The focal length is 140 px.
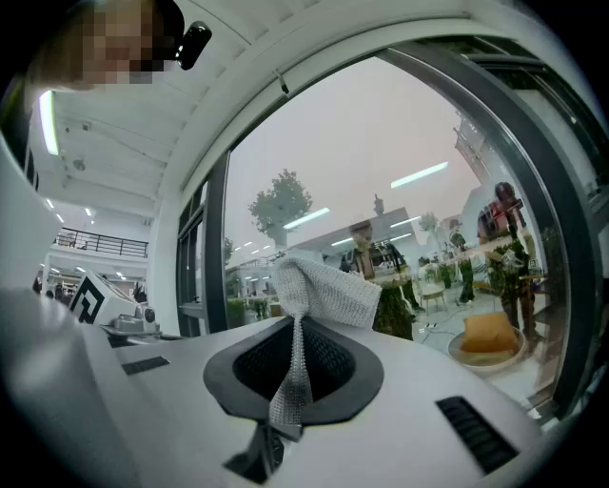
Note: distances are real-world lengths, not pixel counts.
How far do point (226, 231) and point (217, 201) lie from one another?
0.244m

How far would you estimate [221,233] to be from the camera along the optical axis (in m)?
0.945

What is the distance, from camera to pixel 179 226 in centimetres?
140.2

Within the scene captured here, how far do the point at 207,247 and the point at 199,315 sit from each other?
0.542 meters

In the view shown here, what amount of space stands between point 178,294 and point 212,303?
0.891 metres

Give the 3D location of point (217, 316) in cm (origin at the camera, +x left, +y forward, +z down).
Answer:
(52.1, 74.6, 44.7)

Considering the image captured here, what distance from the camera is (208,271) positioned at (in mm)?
795

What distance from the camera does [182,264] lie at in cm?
125.3

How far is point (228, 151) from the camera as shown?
116.4 centimetres

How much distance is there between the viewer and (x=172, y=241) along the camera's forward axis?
132.9 centimetres

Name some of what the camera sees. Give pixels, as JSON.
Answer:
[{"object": "glass", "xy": [381, 143]}, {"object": "cloth", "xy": [322, 283]}]

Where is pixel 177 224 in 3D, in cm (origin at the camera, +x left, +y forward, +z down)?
(152.1, 140.9, -23.4)

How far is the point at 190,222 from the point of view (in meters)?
1.111

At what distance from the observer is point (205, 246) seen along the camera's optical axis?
81.6cm
